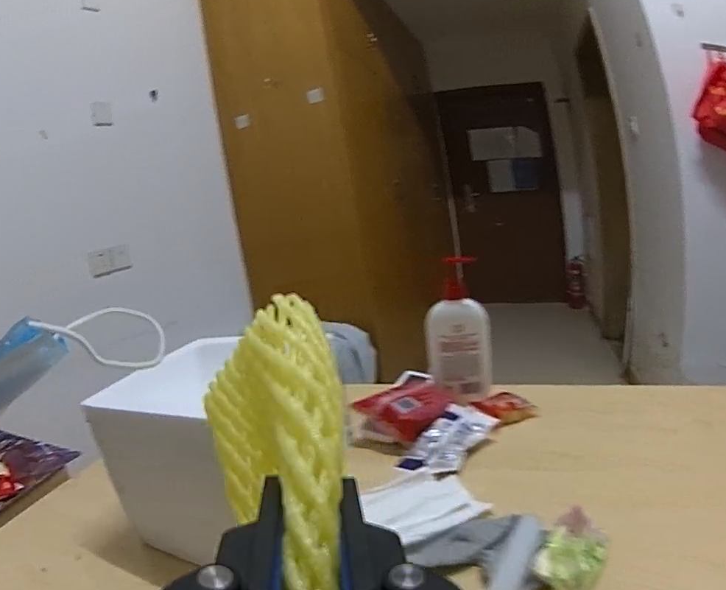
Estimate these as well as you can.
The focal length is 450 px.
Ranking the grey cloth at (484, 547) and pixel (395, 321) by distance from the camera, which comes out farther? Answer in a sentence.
Pixel (395, 321), it's more distant.
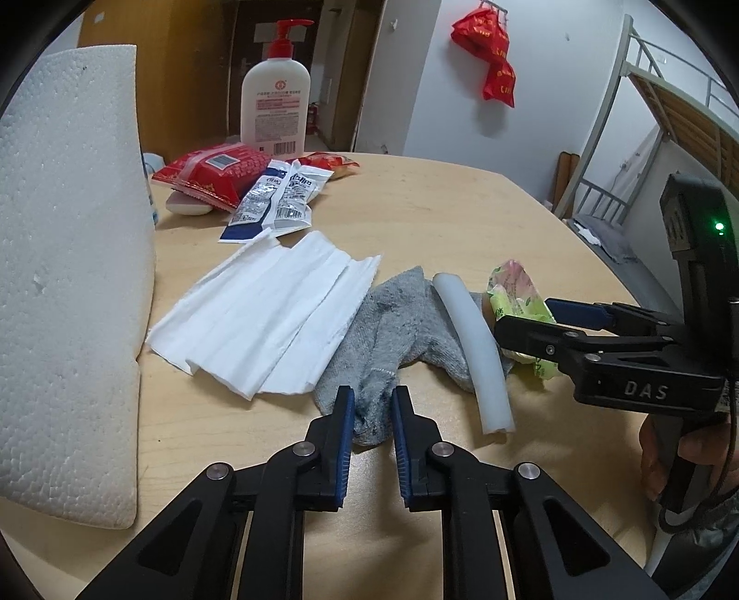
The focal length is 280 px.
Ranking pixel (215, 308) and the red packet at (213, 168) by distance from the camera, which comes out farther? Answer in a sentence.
The red packet at (213, 168), it's more distant.
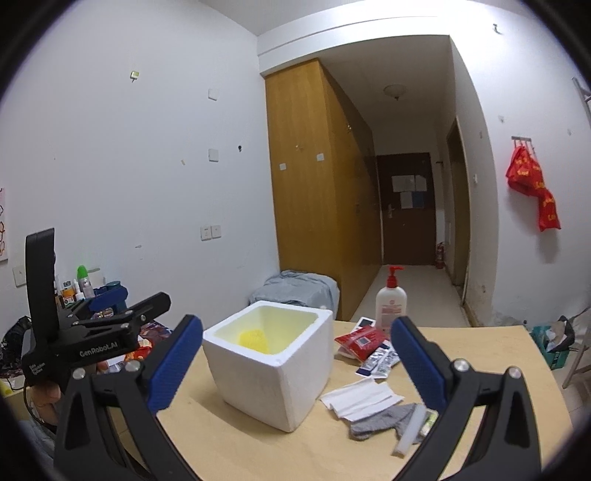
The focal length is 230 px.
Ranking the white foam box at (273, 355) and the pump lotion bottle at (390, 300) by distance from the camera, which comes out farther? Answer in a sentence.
The pump lotion bottle, it's more distant.
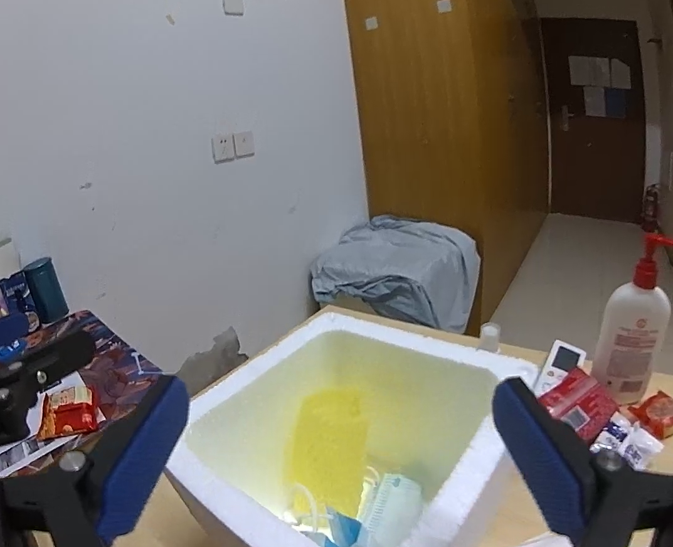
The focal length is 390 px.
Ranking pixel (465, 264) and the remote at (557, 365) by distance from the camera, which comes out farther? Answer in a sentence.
Pixel (465, 264), it's more distant.
